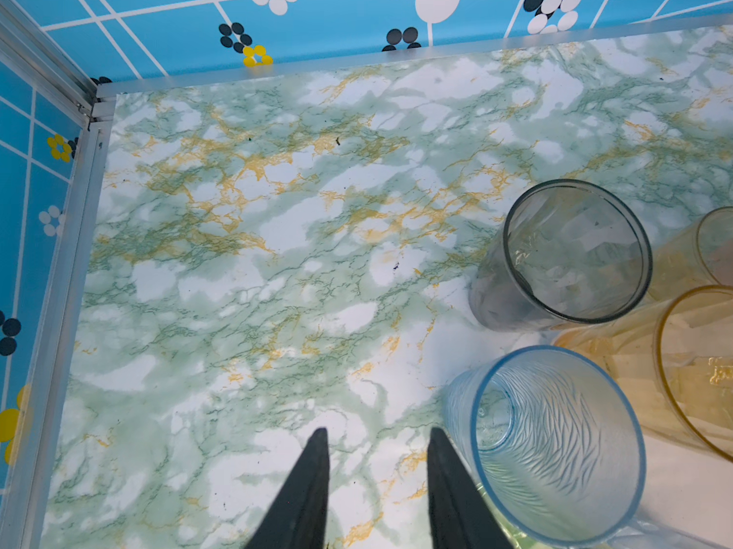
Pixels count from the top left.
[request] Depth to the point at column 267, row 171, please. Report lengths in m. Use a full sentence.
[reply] In this image, the depth of the point at column 267, row 171 is roughly 0.371 m.
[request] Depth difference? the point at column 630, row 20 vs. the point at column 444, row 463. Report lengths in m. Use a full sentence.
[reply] The depth of the point at column 630, row 20 minus the depth of the point at column 444, row 463 comes out to 0.346 m.
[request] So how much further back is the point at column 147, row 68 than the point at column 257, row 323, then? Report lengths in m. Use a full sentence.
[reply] The additional distance from the camera to the point at column 147, row 68, beyond the point at column 257, row 323, is 0.100 m.
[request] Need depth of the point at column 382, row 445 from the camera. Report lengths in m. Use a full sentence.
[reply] The point at column 382, row 445 appears at a camera distance of 0.294 m.
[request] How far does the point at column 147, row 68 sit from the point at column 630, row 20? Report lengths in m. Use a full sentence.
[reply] Measured in 3D, the distance from the point at column 630, row 20 to the point at column 147, row 68 is 0.656 m.
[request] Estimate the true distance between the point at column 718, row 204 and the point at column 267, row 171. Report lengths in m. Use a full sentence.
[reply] The actual distance between the point at column 718, row 204 and the point at column 267, row 171 is close to 0.488 m.
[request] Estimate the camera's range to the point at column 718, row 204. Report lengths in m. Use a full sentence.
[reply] The range from the camera to the point at column 718, row 204 is 0.333 m.
